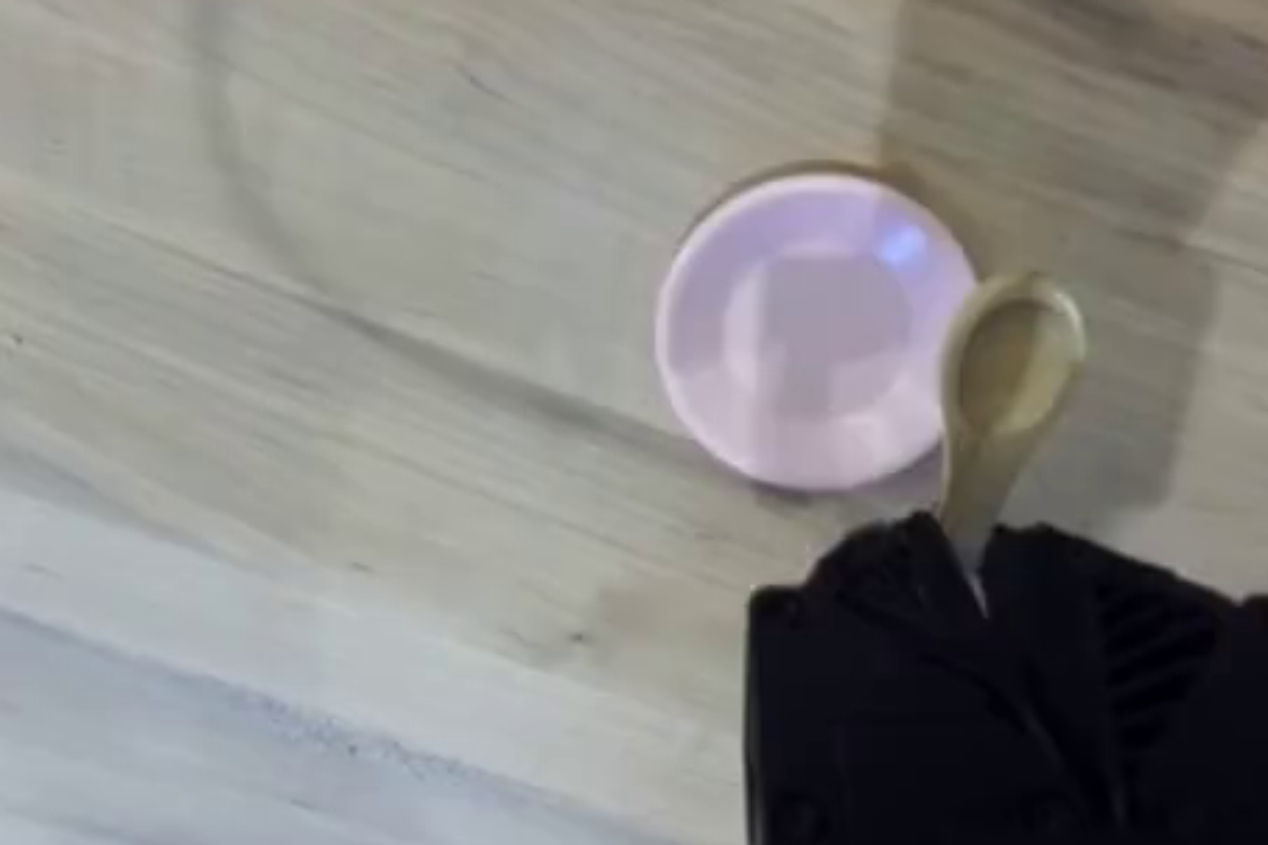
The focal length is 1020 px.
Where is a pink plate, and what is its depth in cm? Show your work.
Pixel: (824, 275)
Edges: (772, 483), (845, 176)
Apparent span = sqrt((845 - 772)^2 + (483 - 176)^2) = 316 px
True span ≈ 7.9 cm
Distance from the camera = focal length * true span / apparent span = 1020 * 7.9 / 316 = 25.5 cm
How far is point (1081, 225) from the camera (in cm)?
24.1
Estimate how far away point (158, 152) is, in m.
0.25
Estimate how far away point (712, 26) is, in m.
0.23
